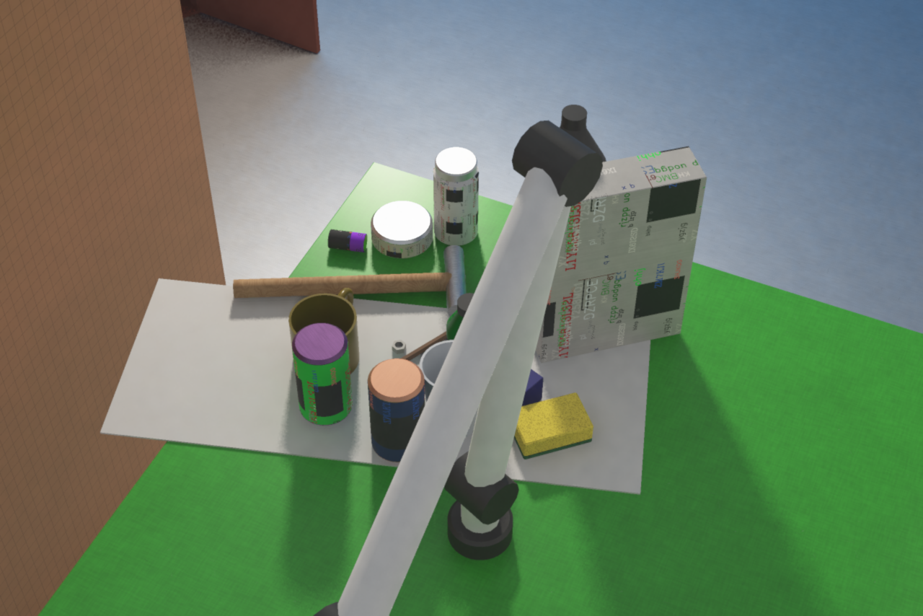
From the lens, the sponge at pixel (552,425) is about 1.8m away.
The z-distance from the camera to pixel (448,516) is 1.7m.
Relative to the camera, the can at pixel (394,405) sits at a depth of 1.7m.
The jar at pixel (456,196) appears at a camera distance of 2.0m.
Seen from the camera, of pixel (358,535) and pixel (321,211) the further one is pixel (321,211).
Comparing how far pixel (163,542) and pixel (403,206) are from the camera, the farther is pixel (403,206).
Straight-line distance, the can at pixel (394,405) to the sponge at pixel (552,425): 0.2m.
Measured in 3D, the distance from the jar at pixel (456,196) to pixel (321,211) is 1.2m.
